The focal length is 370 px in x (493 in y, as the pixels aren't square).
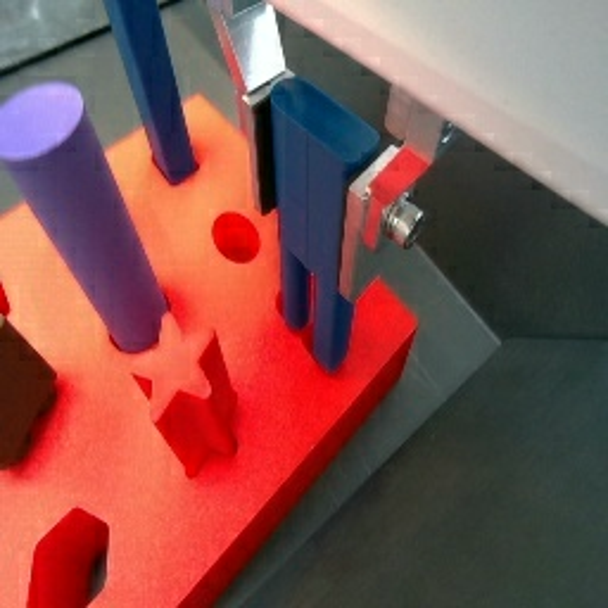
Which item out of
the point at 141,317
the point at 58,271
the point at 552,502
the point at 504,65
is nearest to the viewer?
the point at 504,65

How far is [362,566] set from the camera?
168 mm

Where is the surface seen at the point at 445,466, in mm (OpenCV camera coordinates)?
(76, 62, 188)

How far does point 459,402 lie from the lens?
22.3 centimetres

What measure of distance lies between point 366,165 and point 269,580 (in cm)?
16.6

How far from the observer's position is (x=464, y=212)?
0.255 metres

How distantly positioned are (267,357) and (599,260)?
0.182 m

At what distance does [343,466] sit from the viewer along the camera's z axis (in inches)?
8.70

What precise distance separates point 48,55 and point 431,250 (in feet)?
1.527

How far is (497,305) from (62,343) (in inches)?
10.69

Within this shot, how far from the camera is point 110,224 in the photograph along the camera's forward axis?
15.3 centimetres

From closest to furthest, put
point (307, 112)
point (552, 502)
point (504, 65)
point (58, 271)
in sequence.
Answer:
point (504, 65) < point (307, 112) < point (552, 502) < point (58, 271)

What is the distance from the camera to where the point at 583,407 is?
0.561ft

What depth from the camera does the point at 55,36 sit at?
0.432m

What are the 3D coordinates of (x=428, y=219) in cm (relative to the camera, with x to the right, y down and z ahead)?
(10.0, -4.8, 28.0)

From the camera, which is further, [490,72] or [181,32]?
[181,32]

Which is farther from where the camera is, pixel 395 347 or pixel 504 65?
pixel 395 347

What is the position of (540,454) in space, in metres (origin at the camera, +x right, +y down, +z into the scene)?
(0.108, 0.050, 0.163)

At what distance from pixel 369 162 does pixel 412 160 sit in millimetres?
13

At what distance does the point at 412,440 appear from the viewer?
220 mm

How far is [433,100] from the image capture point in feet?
0.238

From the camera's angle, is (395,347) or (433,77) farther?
(395,347)

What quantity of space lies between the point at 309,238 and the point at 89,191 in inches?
3.34
